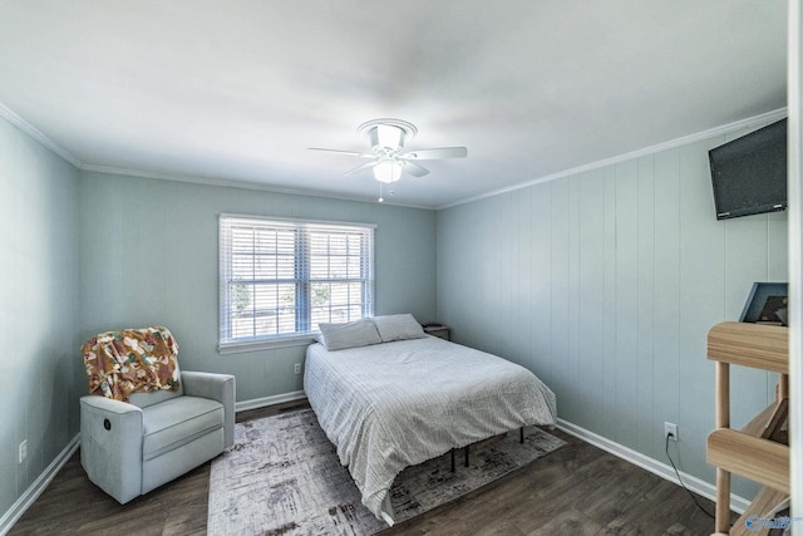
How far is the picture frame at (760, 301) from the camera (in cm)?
174.7
